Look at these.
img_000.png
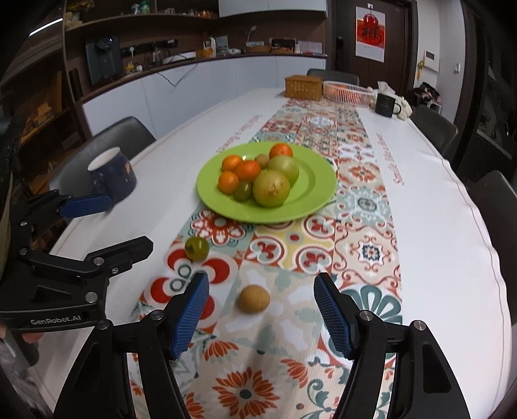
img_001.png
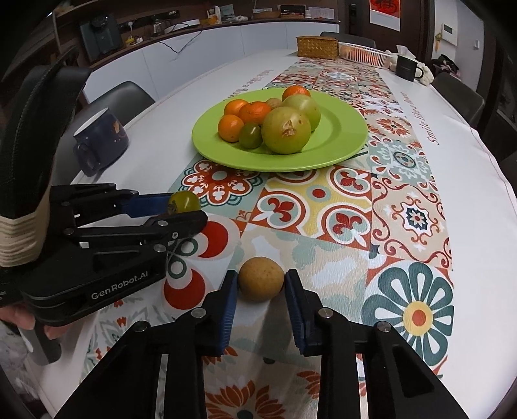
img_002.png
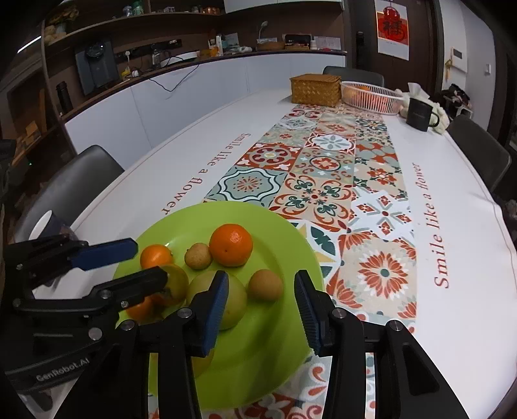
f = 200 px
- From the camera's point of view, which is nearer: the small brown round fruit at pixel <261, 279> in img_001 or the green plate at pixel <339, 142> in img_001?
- The small brown round fruit
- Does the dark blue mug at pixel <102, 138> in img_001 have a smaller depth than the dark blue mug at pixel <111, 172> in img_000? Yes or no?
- Yes
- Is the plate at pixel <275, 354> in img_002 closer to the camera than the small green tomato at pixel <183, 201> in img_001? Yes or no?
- Yes
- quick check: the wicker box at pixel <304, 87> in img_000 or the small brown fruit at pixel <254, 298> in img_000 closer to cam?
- The small brown fruit
